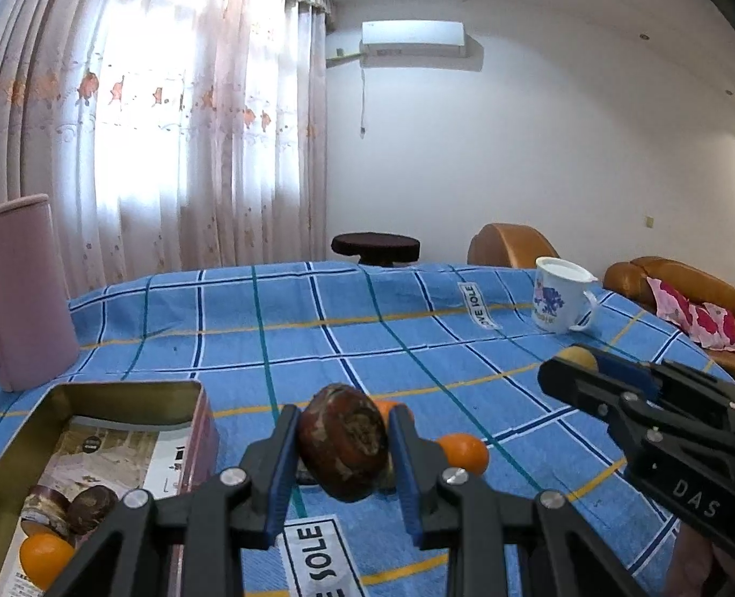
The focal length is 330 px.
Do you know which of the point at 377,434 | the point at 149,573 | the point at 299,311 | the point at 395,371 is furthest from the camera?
the point at 299,311

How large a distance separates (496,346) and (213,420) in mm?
327

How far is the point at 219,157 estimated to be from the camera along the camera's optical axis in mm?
1291

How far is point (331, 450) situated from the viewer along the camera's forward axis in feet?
0.306

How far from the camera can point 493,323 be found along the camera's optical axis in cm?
45.9

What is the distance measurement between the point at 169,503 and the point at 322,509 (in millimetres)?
129

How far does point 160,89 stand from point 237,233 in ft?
2.731

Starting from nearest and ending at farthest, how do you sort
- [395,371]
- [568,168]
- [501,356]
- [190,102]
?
[395,371]
[501,356]
[190,102]
[568,168]

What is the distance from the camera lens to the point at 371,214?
255.9cm

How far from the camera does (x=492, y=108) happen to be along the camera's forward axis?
211.7 cm

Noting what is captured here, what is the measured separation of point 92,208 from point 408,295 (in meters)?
0.985

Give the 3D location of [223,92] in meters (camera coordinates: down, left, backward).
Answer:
(-0.969, 0.632, -1.186)

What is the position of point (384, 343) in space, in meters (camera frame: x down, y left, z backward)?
(0.052, -0.020, -0.375)

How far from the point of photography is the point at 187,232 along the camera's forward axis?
1.246m

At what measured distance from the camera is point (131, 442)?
18.5cm

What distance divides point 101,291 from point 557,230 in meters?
2.778

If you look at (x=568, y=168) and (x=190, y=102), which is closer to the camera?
(x=190, y=102)

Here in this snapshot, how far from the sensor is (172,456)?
182mm

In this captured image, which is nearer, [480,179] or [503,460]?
[503,460]

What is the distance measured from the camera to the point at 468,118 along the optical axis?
2188 mm

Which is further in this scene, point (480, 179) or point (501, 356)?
point (480, 179)

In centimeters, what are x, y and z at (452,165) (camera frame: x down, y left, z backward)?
(-103.6, -66.4, -233.3)

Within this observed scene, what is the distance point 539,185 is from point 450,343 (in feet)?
7.979
